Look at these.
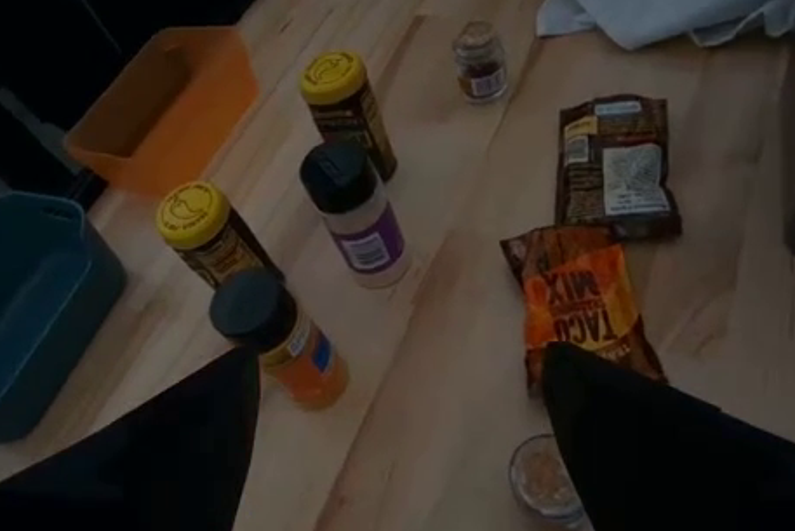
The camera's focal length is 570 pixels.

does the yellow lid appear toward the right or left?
Left
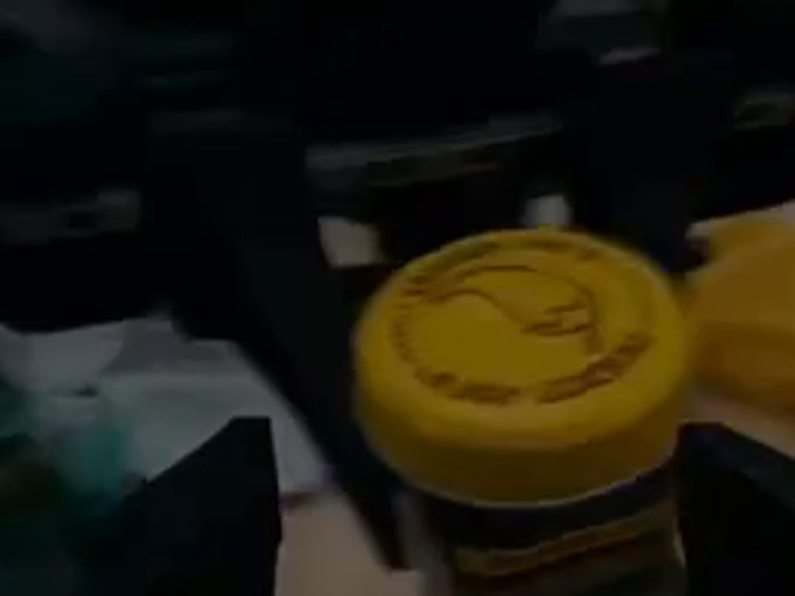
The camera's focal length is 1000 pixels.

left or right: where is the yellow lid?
Right
